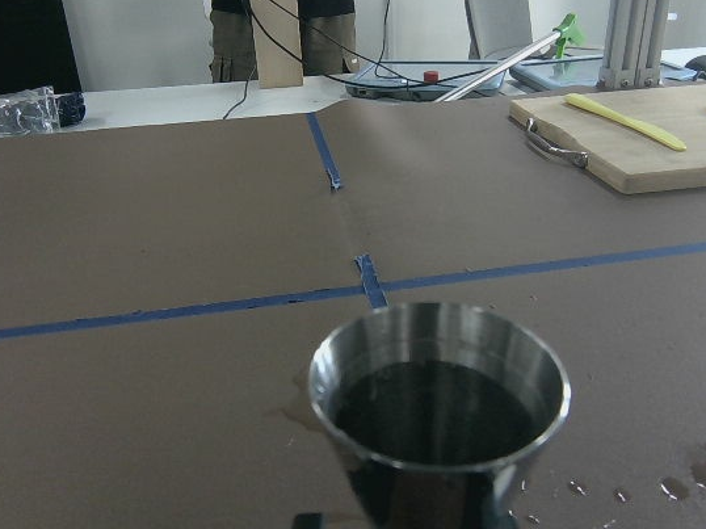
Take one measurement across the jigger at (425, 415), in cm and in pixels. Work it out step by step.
True size ≈ 4.9 cm
Edge pixels: (315, 415), (568, 415)
Apparent size = 568 - 315 = 253 px
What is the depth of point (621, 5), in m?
0.705
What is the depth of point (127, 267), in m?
0.401
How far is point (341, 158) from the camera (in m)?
0.572
